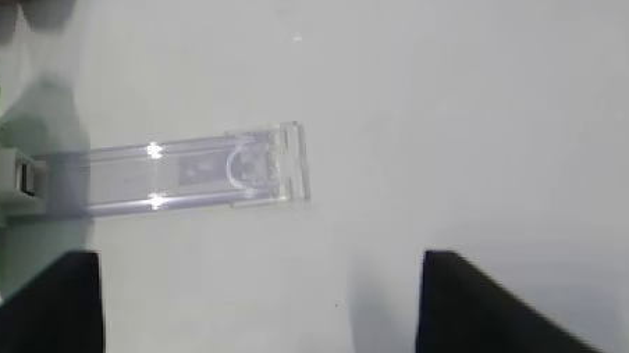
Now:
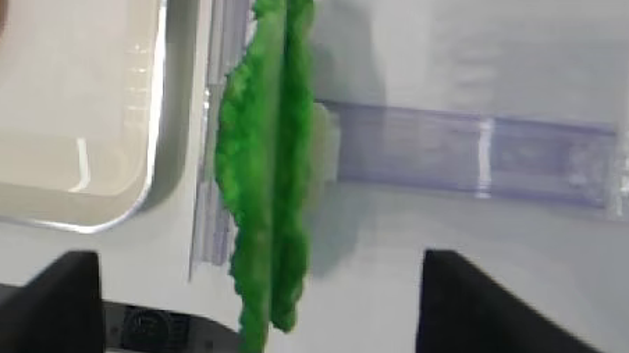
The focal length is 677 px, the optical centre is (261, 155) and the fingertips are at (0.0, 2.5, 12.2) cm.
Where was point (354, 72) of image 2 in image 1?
[62, 132]
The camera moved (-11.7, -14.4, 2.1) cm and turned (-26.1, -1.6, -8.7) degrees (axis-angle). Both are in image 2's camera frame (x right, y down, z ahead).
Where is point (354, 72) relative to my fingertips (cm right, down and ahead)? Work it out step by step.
Same point in image 1: (62, 132)
Lens distortion: small
Corrected for the turn = (62, 132) rotated by (26.1, 1.6, 8.7) degrees = (88, -238)
Shift in y = -238 - 72 = -310 px
Pixels from centre = -238 - 155 = -393 px
Depth = (focal length · move down - pixels from centre · move ahead) / shift = (677 · (-14.4) - (-393) · 2.1) / (-310) = (-9748.8 - (-825.3)) / (-310) = -8923.5 / (-310) = 28.8 cm
Right of the camera = (x - centre x) · depth / focal length = (354 - 261) · 28.8 / 677 = 4.0 cm
Down from the camera = (y - centre y) · depth / focal length = (72 - 155) · 28.8 / 677 = -3.5 cm
From the fingertips = (right, down, depth) - fingertips = (4.0, -3.5, 28.8) - (0.0, 2.5, 12.2) = (4.0, -6.0, 16.6) cm
Is that point where the fingertips would close? no
